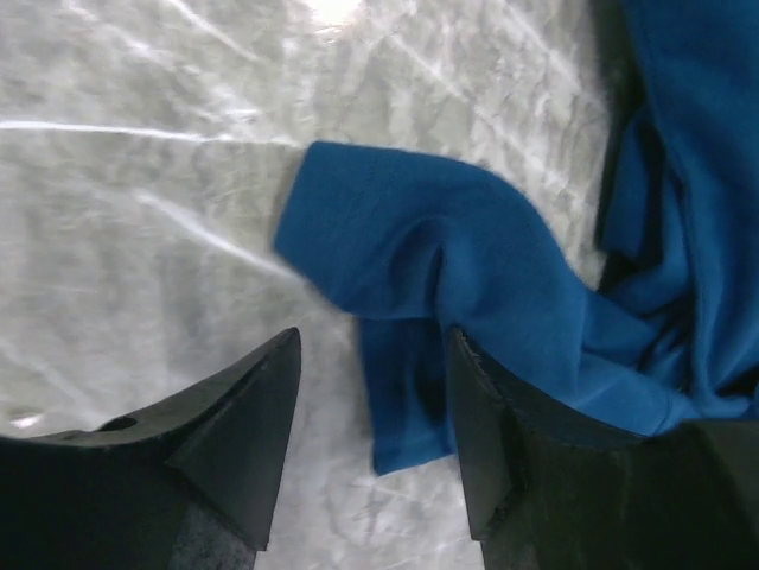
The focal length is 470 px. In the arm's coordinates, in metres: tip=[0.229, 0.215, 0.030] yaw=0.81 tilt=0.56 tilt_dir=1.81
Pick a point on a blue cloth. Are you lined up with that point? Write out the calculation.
Blue cloth: at (420, 244)
Where the gripper would land: (360, 321)
Error right in the image ~ 0.018 m
Error up in the image ~ 0.029 m
Image right, in the arm's axes = (cos(yaw), sin(yaw)) = (cos(0.81), sin(0.81)) = (0.689, 0.724)
Image up, in the arm's axes = (-sin(yaw), cos(yaw)) = (-0.724, 0.689)
Move = error right * image right + error up * image up = 0.018 * (0.689, 0.724) + 0.029 * (-0.724, 0.689) = (-0.009, 0.033) m
Target = tip + move = (0.229, 0.215) + (-0.009, 0.033) = (0.220, 0.248) m
Length of the move = sqrt((-0.009)**2 + 0.033**2) = 0.034 m
Lined up (within 0.02 m)? 0.034 >= 0.02, so no
